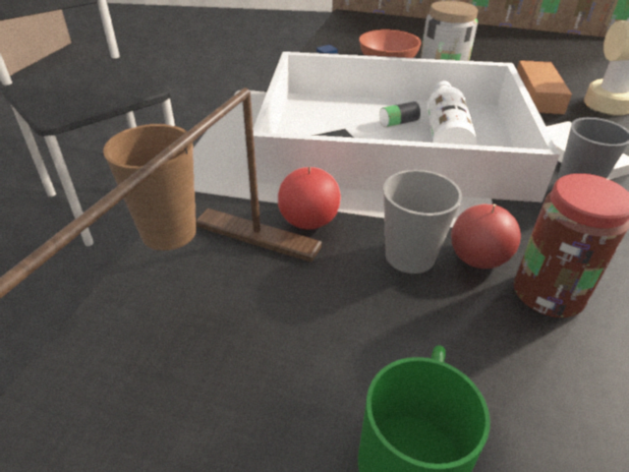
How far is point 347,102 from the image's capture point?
0.905m

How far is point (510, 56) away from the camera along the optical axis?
1095 millimetres

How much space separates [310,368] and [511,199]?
389 millimetres

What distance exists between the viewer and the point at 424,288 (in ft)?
1.846

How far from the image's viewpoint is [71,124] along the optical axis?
150.2 cm

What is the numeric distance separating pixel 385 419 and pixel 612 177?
53.7 centimetres

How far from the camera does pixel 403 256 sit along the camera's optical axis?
0.564 m

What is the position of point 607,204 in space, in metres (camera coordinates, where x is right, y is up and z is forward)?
(0.267, 0.029, 0.457)

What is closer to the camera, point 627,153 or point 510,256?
point 510,256

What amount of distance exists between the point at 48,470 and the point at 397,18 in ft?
4.029

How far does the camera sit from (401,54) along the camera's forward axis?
0.985 meters

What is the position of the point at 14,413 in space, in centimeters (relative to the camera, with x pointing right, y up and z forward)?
(-26.3, -15.6, 44.1)

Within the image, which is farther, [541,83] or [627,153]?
[541,83]

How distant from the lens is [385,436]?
1.397ft

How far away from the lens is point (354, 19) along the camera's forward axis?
50.08 inches

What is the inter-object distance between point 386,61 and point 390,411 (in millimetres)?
640

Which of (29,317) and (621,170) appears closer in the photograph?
(621,170)
